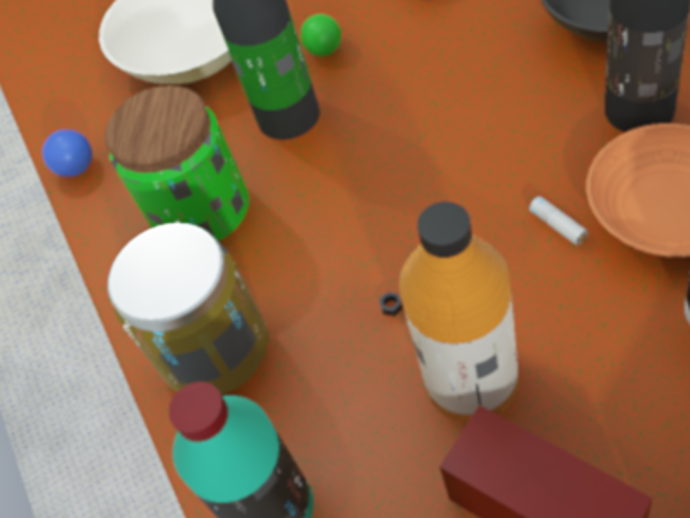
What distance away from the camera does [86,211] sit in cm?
83.0

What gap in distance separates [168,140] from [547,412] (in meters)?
0.34

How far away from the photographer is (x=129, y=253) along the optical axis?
64.3 centimetres

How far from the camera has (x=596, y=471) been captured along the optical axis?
1.794 feet

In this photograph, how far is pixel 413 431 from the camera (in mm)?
649

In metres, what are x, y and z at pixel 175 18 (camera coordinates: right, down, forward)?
(-0.176, -0.249, 0.946)

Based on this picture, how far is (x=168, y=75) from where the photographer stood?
84.7cm

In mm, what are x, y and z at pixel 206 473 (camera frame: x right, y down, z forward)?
(-78, 121, 525)

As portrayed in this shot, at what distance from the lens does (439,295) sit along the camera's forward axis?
0.53 meters

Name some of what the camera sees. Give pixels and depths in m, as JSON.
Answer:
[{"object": "bowl", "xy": [671, 187], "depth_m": 0.717}, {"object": "bottle", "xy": [649, 6], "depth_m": 0.646}, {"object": "ball", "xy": [321, 35], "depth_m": 0.856}]

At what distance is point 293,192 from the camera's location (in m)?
0.80

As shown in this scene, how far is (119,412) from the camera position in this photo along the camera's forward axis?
1473mm
